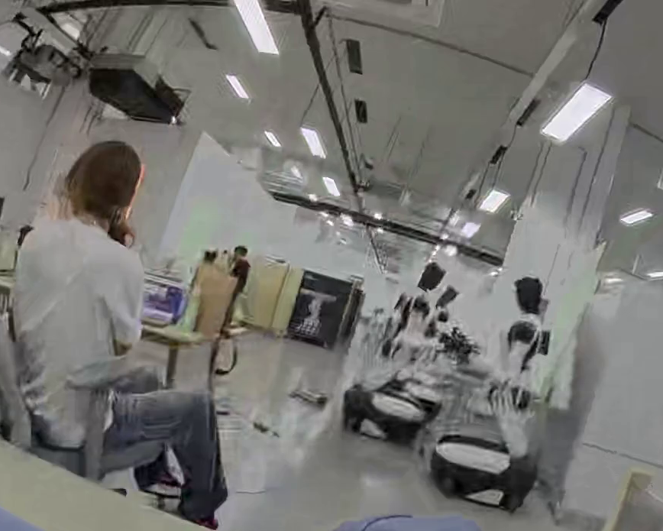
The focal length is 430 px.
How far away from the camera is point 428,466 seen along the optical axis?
9.649 feet

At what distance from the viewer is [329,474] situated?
8.191ft

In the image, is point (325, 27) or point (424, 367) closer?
point (424, 367)

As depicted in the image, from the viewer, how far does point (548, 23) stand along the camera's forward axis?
4448 mm

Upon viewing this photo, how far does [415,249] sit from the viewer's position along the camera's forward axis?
7698 millimetres

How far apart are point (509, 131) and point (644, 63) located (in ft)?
7.409

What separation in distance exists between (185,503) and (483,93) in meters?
6.760

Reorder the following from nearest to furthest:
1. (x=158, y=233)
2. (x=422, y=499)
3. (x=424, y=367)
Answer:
1. (x=422, y=499)
2. (x=424, y=367)
3. (x=158, y=233)

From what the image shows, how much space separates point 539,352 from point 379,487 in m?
1.348

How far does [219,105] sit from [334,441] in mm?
6713

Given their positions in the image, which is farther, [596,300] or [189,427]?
[596,300]

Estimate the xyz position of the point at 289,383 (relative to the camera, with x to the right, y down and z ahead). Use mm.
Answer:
(-492, 1239, 4690)

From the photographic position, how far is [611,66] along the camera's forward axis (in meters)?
4.611

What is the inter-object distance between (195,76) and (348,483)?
728.0cm

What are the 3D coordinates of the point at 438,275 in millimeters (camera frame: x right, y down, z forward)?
(904, 75, 3660)

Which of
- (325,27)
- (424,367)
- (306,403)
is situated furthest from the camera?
(325,27)

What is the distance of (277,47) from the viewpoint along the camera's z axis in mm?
4571

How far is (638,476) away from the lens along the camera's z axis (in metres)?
0.704

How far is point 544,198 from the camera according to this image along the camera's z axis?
18.165ft

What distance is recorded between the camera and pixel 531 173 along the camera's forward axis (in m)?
6.162

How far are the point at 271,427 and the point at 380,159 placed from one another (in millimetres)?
6777

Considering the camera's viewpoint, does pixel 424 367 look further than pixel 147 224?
No

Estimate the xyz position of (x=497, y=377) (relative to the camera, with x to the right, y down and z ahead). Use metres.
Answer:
(1.006, 0.669, 2.455)
